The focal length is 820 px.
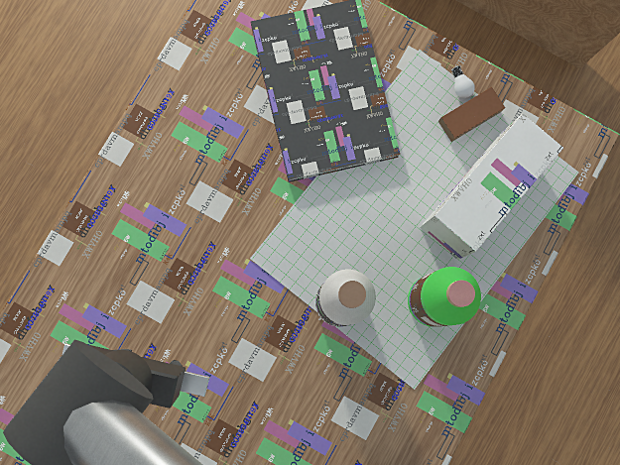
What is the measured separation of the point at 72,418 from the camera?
485 millimetres

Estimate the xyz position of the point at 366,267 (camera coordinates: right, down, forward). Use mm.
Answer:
(75, 46, 1098)

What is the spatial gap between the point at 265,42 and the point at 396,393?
50.0 centimetres

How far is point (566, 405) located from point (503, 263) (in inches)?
28.29

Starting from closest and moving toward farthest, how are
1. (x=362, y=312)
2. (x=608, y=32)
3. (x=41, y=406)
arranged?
(x=41, y=406) < (x=362, y=312) < (x=608, y=32)

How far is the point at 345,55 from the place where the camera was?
1116 millimetres

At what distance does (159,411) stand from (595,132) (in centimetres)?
70.0

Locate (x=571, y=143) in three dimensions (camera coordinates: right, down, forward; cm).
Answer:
(36.1, -12.3, 113.4)

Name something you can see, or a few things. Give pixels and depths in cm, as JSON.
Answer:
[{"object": "bottle", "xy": [444, 297], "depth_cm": 94.8}, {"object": "block", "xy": [471, 114], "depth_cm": 110.7}, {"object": "book", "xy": [324, 89], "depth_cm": 110.8}, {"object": "bulb", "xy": [462, 83], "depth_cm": 110.9}]

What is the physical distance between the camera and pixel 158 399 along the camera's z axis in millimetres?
662

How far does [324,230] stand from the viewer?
1.102m

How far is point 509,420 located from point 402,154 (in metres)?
0.801

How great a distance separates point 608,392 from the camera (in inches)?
66.97

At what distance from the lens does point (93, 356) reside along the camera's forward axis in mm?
514

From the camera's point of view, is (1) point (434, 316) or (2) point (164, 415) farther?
(2) point (164, 415)

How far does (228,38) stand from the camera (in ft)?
3.721

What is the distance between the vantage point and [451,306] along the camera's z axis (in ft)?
3.108

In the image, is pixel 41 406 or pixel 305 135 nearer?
pixel 41 406
